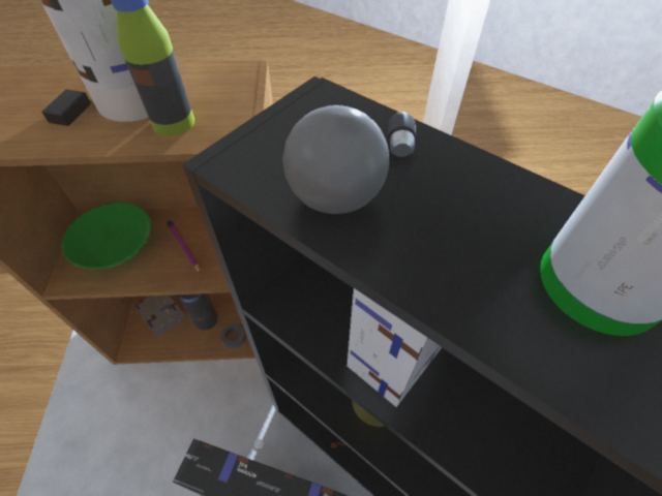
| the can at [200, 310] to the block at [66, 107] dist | 19.0 inches |
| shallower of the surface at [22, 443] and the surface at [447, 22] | the surface at [22, 443] |
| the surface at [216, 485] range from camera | 18.5 inches |
